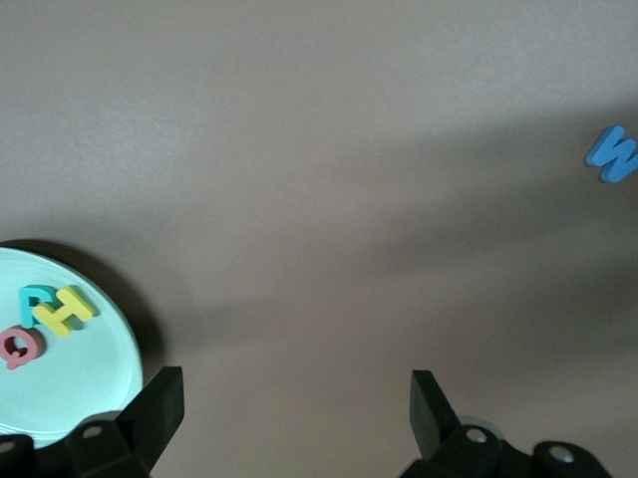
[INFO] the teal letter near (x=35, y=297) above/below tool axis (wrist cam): up 0.007 meters
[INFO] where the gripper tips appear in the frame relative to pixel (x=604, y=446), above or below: above
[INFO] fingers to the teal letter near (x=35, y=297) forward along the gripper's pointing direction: 0.141 meters
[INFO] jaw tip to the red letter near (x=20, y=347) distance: 0.285 meters
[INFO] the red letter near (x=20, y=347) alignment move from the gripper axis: left 0.239 meters, down 0.037 meters
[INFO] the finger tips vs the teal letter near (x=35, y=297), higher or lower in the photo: lower
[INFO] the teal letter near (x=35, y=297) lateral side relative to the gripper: left
